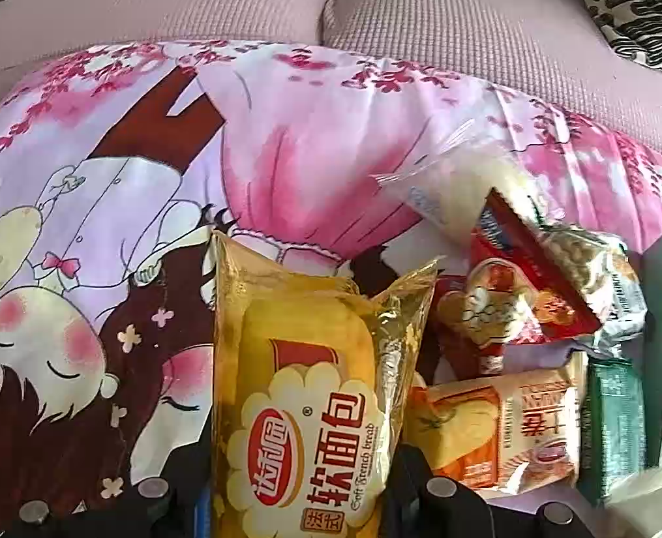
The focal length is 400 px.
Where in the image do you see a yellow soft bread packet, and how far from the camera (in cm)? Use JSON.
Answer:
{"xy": [300, 417], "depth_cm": 7.9}

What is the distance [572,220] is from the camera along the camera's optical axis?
9.42 inches

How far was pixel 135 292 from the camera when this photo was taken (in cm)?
19.2

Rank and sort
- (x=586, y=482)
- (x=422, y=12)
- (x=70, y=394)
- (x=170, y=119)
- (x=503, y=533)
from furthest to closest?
(x=422, y=12) → (x=170, y=119) → (x=70, y=394) → (x=586, y=482) → (x=503, y=533)

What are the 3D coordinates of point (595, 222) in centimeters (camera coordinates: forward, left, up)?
(24.2, -19.1, 3.8)

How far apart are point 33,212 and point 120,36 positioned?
10.88 inches

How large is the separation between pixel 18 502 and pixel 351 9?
0.534 meters

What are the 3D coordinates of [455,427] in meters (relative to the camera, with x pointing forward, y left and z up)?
(0.145, -0.051, -0.061)

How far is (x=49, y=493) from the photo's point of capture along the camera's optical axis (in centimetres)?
13.9

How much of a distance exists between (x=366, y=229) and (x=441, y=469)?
131 mm

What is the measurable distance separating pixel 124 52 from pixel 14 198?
187 mm

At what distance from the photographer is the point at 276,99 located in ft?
0.877

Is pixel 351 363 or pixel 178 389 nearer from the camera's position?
pixel 351 363

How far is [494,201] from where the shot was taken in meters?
0.166

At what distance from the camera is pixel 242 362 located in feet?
0.282

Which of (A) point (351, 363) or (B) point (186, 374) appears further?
(B) point (186, 374)

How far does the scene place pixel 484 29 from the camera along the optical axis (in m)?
0.361

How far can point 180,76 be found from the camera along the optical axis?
0.914 ft

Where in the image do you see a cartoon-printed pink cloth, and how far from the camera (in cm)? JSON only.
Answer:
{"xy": [45, 267], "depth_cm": 18.7}
